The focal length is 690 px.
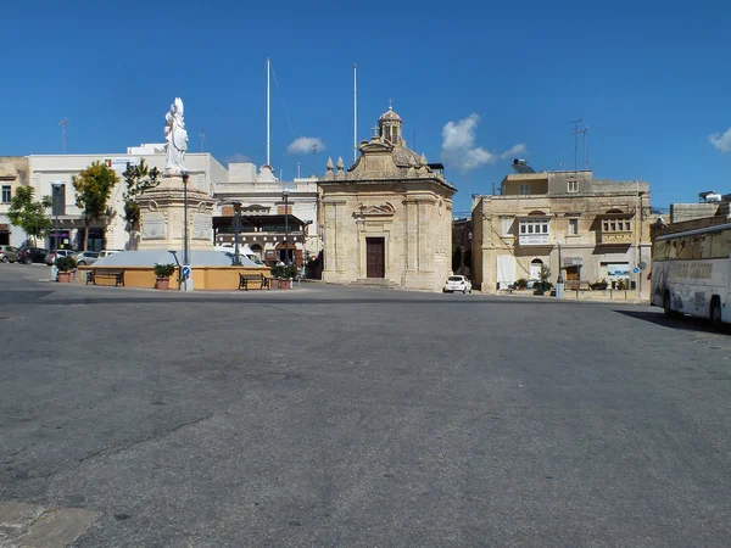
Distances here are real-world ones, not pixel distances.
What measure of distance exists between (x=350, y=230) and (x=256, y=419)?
43.4m

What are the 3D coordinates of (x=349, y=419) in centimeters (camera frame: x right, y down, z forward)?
(-17, 147, 696)

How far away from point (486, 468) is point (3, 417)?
461cm

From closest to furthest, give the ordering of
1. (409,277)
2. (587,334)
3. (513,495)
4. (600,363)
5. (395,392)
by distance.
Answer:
(513,495) → (395,392) → (600,363) → (587,334) → (409,277)

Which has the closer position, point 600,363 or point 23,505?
point 23,505

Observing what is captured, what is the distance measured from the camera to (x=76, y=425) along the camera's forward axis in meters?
6.43

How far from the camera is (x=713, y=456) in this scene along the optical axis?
5.96 m

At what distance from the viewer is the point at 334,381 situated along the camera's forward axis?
29.5 ft

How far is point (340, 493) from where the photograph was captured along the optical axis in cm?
481

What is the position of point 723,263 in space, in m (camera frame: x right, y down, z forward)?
(9.56, -0.28, 18.45)

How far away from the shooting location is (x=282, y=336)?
13.6 metres

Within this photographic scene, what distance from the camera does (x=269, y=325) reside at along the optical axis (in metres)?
15.5

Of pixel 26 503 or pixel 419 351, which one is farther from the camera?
pixel 419 351

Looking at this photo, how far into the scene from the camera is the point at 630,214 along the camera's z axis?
53.5 m

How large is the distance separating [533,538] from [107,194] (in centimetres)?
6049

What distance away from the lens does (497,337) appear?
48.0ft

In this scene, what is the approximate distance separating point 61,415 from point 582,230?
170 feet

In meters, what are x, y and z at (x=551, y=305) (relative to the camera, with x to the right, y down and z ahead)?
(7.85, 1.31, 29.17)

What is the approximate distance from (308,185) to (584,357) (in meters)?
58.4

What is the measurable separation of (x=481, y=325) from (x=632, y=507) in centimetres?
1279

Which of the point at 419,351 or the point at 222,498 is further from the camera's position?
the point at 419,351

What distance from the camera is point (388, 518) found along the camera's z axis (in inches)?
173

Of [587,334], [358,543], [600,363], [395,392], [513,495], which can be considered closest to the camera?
[358,543]
